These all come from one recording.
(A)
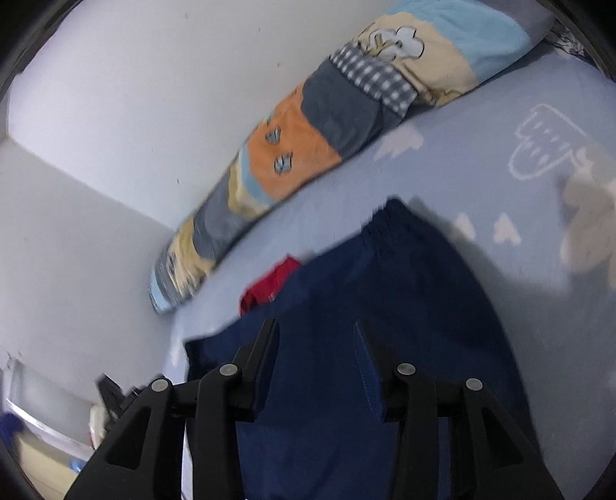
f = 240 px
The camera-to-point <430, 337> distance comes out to 14.3 centimetres.
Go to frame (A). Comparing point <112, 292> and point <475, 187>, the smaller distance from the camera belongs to point <475, 187>.
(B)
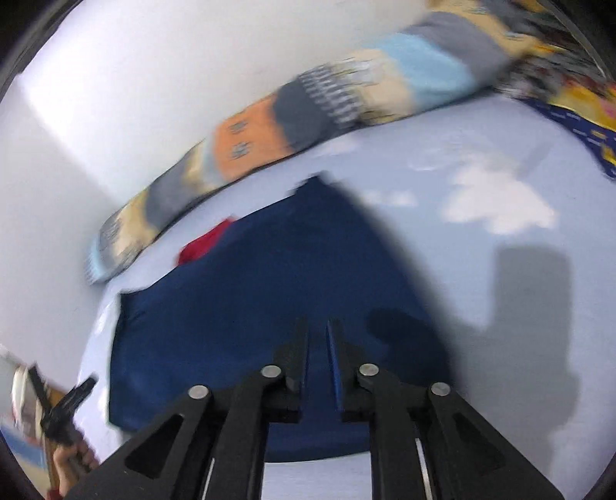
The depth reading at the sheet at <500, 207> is 17.7 centimetres.
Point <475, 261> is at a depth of 16.8 centimetres.
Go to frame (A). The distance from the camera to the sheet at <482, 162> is 17.3 centimetres.
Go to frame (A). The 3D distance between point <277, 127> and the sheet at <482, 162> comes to 35.6 centimetres.
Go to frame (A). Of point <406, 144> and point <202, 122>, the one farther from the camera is point <202, 122>.
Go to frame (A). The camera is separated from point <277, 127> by 39.3 centimetres.
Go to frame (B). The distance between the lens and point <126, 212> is 61.3 centimetres.
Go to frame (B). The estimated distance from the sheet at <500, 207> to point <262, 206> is 35.8 centimetres.
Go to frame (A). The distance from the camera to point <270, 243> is 46.2 centimetres.
